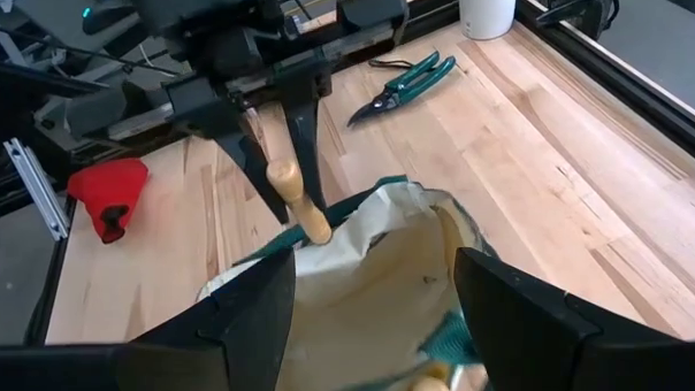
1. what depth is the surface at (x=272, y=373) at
8.3 cm
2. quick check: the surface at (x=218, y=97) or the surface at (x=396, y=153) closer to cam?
the surface at (x=218, y=97)
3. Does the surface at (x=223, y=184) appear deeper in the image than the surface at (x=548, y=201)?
yep
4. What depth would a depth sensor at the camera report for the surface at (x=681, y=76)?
141.8 cm
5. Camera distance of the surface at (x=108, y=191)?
49.0 cm
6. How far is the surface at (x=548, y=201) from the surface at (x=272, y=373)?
36.2 cm
